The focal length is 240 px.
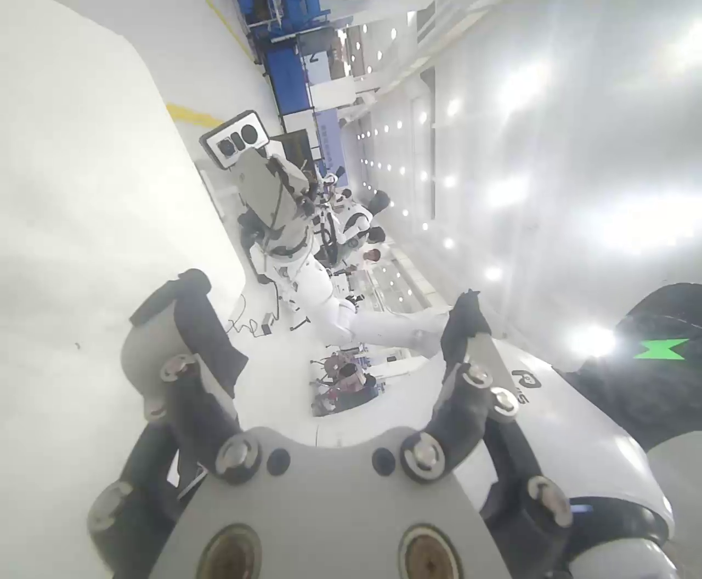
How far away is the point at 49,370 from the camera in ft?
0.853

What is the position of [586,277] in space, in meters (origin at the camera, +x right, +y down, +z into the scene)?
(3.560, -0.151, 3.505)

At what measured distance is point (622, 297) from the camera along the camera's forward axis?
319.7cm

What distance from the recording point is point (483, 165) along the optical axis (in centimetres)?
460.4

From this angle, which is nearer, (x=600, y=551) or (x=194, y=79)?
(x=600, y=551)

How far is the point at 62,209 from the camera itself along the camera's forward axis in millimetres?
310

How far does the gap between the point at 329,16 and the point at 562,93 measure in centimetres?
408.2

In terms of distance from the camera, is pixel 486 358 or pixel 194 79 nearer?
pixel 486 358

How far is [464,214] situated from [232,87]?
471.3 centimetres

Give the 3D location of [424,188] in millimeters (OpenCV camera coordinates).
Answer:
(2263, -2581, 6345)

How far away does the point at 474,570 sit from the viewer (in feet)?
0.150

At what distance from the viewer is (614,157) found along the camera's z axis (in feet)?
9.609

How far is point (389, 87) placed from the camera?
231.74 inches

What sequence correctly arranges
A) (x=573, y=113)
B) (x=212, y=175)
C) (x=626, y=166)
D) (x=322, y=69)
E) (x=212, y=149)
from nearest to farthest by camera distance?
(x=212, y=149), (x=212, y=175), (x=626, y=166), (x=573, y=113), (x=322, y=69)

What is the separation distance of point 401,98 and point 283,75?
2953mm

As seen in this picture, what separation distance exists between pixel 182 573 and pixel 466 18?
6.548 metres

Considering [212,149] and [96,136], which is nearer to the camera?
[212,149]

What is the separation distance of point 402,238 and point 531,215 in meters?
3.524

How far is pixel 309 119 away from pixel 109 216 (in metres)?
6.188

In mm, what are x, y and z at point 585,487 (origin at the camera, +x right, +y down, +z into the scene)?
(280, 226, 276)

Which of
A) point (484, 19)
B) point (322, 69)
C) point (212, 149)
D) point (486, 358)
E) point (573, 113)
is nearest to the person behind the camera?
point (486, 358)

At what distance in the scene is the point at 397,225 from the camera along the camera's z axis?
730.9cm

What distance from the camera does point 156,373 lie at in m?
0.081
